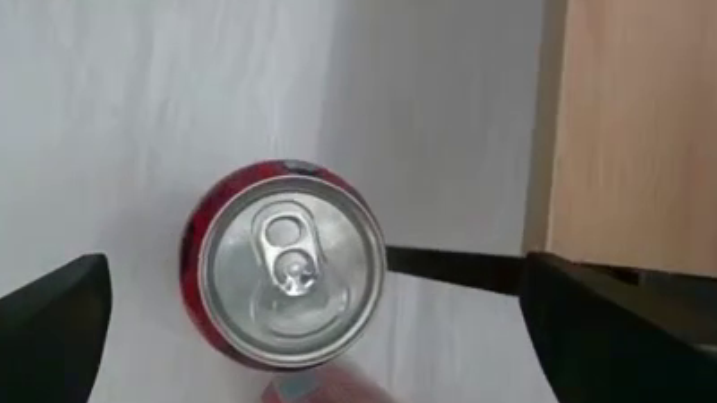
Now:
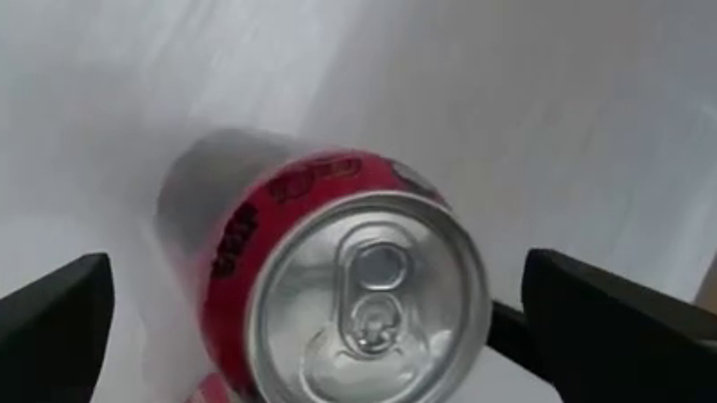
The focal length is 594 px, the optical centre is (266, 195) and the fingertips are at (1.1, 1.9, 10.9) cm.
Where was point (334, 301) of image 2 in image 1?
[260, 265]
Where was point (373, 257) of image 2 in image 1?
[279, 225]
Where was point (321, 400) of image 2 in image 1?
[279, 338]
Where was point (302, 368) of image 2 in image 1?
[254, 319]
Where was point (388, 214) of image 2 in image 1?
[284, 194]
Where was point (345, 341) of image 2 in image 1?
[278, 290]
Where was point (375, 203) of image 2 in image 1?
[270, 189]
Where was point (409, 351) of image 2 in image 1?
[332, 288]
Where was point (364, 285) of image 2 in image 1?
[278, 247]
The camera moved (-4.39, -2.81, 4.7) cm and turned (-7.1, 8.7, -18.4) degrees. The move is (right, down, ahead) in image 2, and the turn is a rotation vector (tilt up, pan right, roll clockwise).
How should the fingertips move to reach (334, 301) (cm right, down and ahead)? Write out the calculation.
In image 1: (260, 265)
Lens distortion: small
With the camera's turn undone = (260, 265) rotated by (7.1, -8.7, 18.4) degrees = (160, 173)
Shift in x = 160 − 334 = -174 px
Pixels from centre = 160 − 266 = -106 px
Depth = (focal length × move right − pixels from centre × move ahead) ÷ shift = (594 × (-4.39) − (-106) × 4.7) ÷ (-174) = (-2607.66 − (-498.2)) ÷ (-174) = -2109.46 ÷ (-174) = 12.1 cm
Right of the camera = (x − centre x) × depth ÷ focal length = (334 − 266) × 12.1 ÷ 594 = 1.4 cm
Down from the camera = (y − centre y) × depth ÷ focal length = (301 − 195) × 12.1 ÷ 594 = 2.2 cm
From the fingertips = (right, down, depth) − fingertips = (1.4, 2.2, 12.1) − (1.1, 1.9, 10.9) = (0.3, 0.3, 1.2) cm
Between the fingers? maybe
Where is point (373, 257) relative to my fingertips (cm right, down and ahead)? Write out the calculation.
In image 1: (279, 225)
Lens distortion: small
With the camera's turn undone = (279, 225) rotated by (7.1, -8.7, 18.4) degrees = (191, 140)
Shift in x = 191 − 373 = -182 px
Pixels from centre = 191 − 266 = -75 px
Depth = (focal length × move right − pixels from centre × move ahead) ÷ shift = (594 × (-4.39) − (-75) × 4.7) ÷ (-182) = (-2607.66 − (-352.5)) ÷ (-182) = -2255.16 ÷ (-182) = 12.4 cm
Right of the camera = (x − centre x) × depth ÷ focal length = (373 − 266) × 12.4 ÷ 594 = 2.2 cm
Down from the camera = (y − centre y) × depth ÷ focal length = (257 − 195) × 12.4 ÷ 594 = 1.3 cm
From the fingertips = (right, down, depth) − fingertips = (2.2, 1.3, 12.4) − (1.1, 1.9, 10.9) = (1.1, -0.6, 1.5) cm
Between the fingers? no
